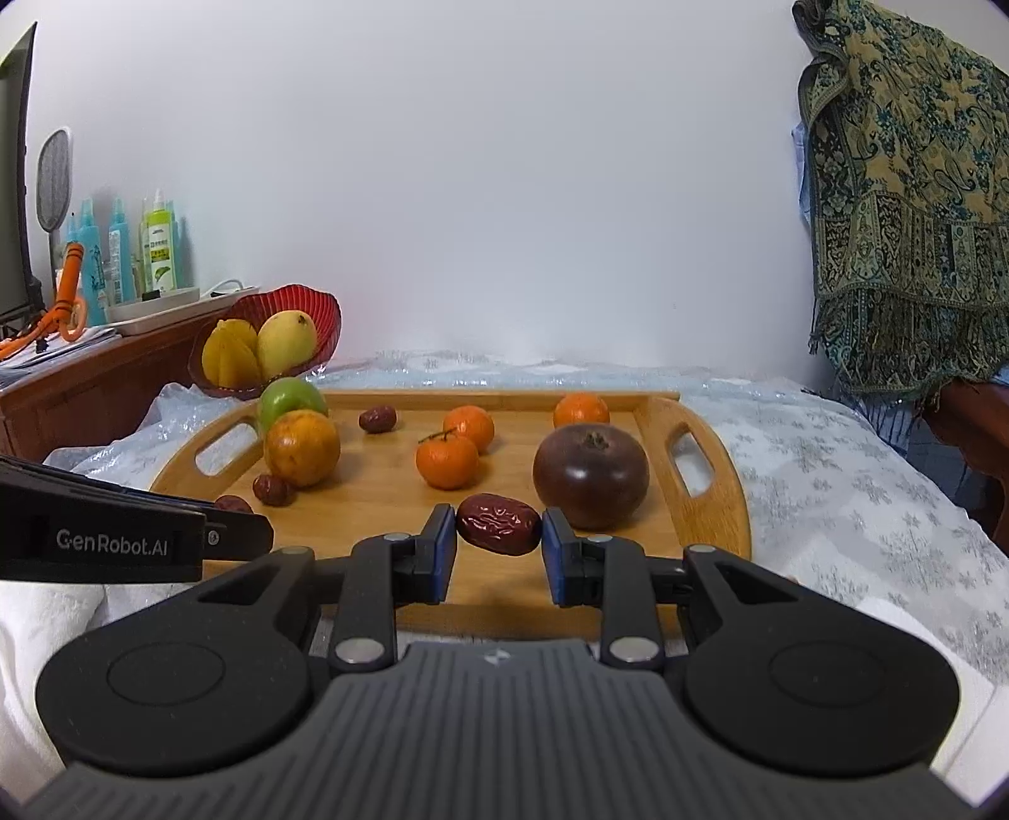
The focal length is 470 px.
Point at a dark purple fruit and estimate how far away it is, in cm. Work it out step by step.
Position in the image: (590, 477)
Edge pixels: (532, 477), (649, 477)
Apparent size = 649 - 532 = 117 px
Actual size ≈ 6.4 cm
Distance from the camera = focal length · actual size / apparent size = 470 · 6.4 / 117 = 25.7 cm
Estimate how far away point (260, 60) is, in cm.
60.4
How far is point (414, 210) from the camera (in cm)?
67.6
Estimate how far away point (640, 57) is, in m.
0.534
